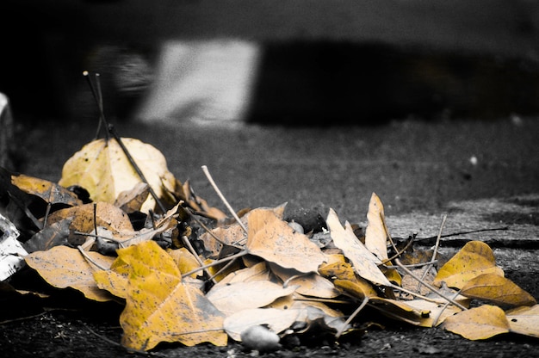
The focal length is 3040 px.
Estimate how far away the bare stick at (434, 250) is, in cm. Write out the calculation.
Edge pixels: (444, 214), (431, 275)
Real span ≈ 4.9 cm
Apparent span = √((444 - 431)² + (275 - 214)²) = 62 px
Distance = focal length · real span / apparent span = 3040 · 4.9 / 62 = 240.3 cm
